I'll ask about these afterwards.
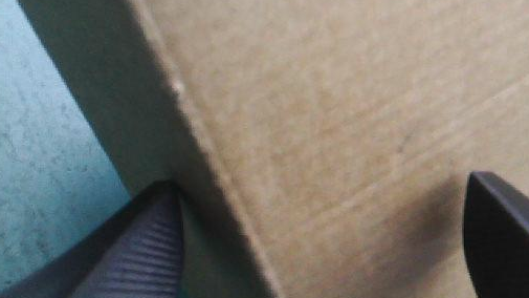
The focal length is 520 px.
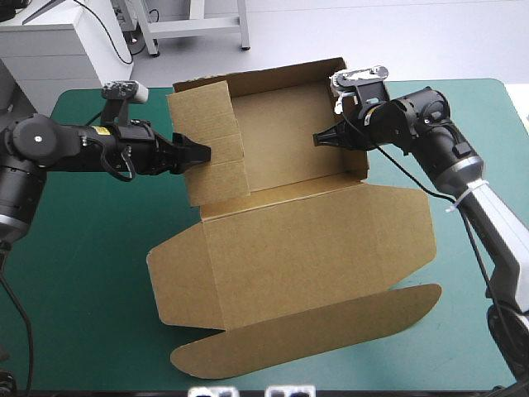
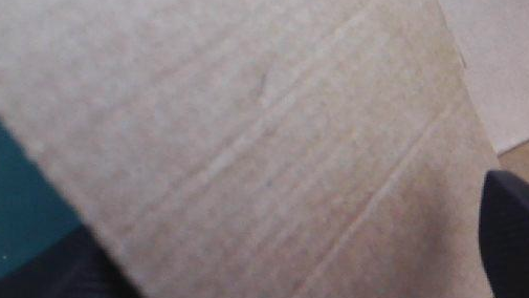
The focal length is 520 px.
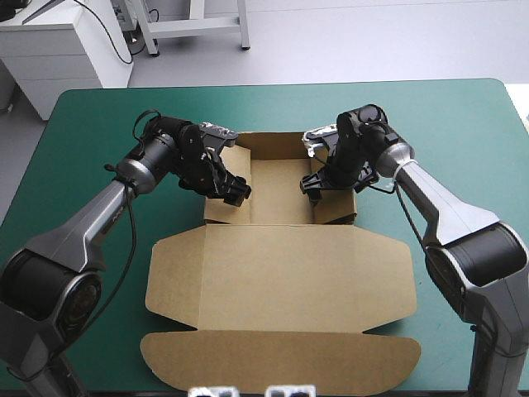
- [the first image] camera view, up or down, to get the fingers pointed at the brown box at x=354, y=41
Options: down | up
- up
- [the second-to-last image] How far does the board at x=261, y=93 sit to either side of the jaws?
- left 12 mm
